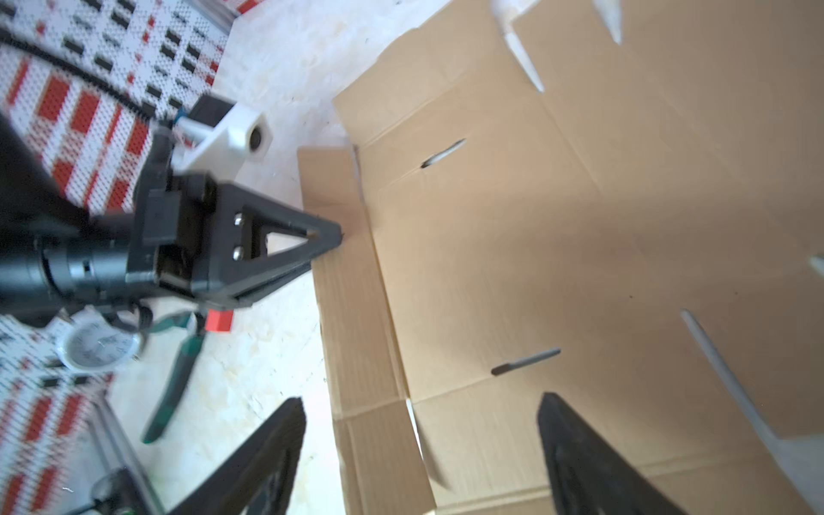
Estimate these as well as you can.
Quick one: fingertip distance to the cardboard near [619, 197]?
approximately 15.1 cm
